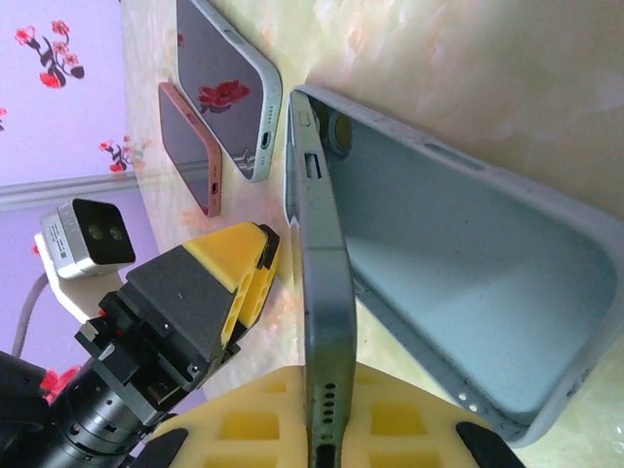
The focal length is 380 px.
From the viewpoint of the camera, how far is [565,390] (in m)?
0.098

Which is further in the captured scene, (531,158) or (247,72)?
(247,72)

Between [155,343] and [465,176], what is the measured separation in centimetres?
16.6

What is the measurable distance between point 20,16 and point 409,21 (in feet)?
1.942

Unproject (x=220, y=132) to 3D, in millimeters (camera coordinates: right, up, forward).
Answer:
(-64, 70, 259)

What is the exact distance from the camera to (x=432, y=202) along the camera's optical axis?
0.123 metres

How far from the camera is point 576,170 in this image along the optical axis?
91 mm

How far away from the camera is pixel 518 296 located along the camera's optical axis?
4.10 inches

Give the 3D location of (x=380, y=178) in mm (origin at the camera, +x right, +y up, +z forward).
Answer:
(24, 21, 140)

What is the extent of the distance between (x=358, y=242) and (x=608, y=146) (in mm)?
90

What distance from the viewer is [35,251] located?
711mm

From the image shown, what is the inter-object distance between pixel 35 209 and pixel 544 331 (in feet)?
2.941

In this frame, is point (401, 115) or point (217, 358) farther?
point (217, 358)

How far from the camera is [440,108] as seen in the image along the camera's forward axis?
121 millimetres

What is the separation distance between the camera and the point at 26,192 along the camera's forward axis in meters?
0.734

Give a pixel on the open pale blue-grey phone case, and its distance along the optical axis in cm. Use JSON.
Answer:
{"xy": [468, 282], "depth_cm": 11.8}

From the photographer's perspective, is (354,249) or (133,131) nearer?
(354,249)

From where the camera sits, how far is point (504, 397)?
11.5cm
